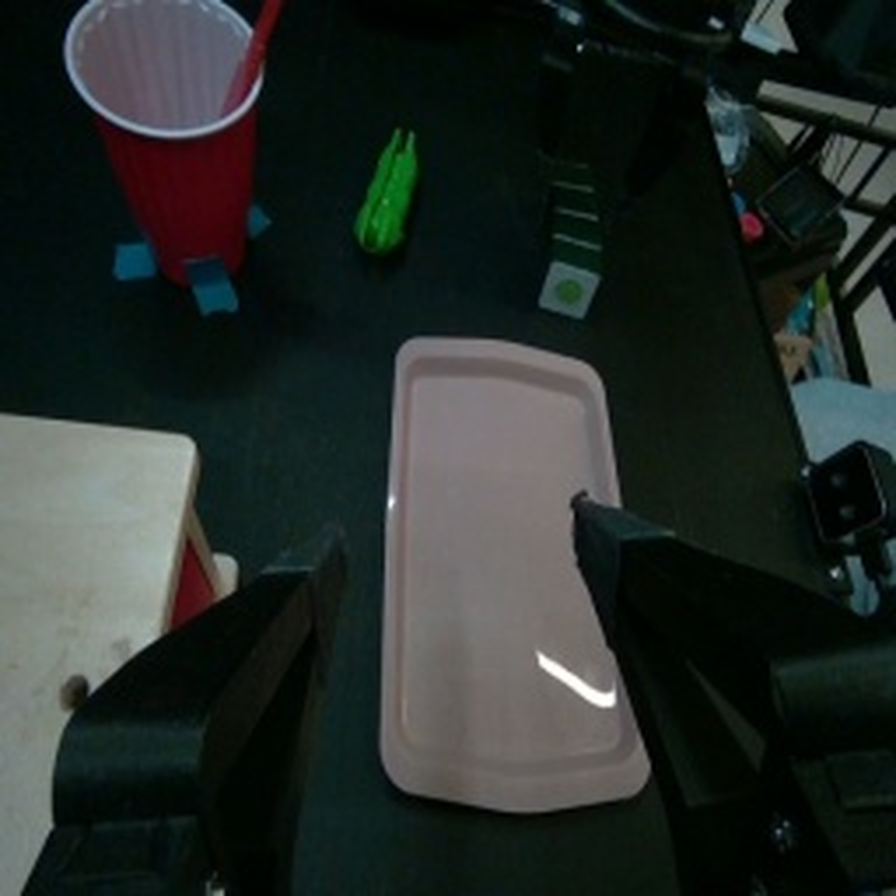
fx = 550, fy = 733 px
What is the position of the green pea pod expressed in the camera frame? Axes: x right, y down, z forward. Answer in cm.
(-5.0, -12.4, 39.3)
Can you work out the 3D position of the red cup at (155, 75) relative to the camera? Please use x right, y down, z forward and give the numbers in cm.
(-18.2, -17.5, 33.6)
